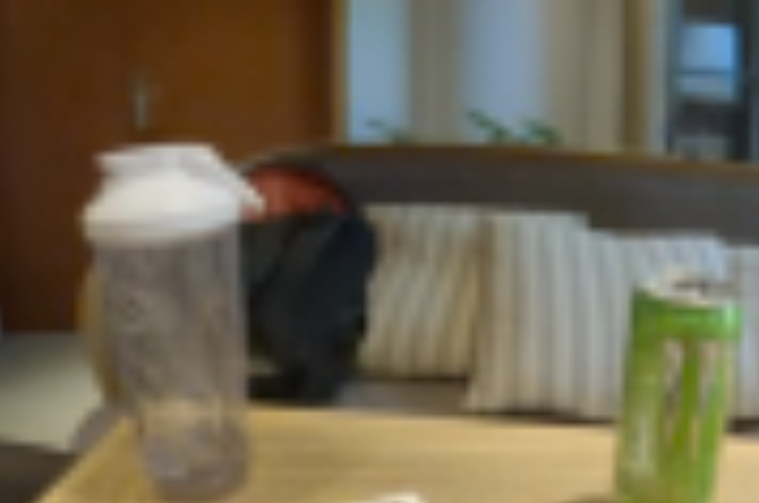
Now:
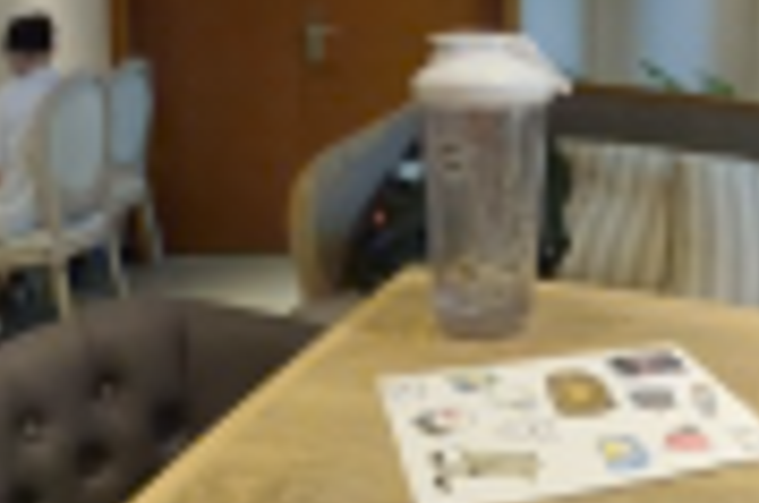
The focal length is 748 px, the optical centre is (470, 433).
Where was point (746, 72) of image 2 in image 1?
[576, 110]
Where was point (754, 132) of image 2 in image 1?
[572, 181]
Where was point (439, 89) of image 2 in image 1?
[105, 227]
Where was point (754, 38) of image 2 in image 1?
[587, 75]
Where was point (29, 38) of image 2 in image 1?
out of view
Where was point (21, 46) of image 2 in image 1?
out of view
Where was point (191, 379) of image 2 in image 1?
out of view
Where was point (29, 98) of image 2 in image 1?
out of view
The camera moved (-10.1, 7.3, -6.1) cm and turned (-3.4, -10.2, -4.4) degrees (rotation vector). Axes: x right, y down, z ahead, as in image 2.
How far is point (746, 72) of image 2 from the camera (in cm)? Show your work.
In image 1: (576, 110)
Lens distortion: too large to triangulate
Estimated depth ~ 246.0 cm
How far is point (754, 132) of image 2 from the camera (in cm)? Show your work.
In image 1: (572, 181)
Lens distortion: too large to triangulate
Estimated depth ~ 137.0 cm
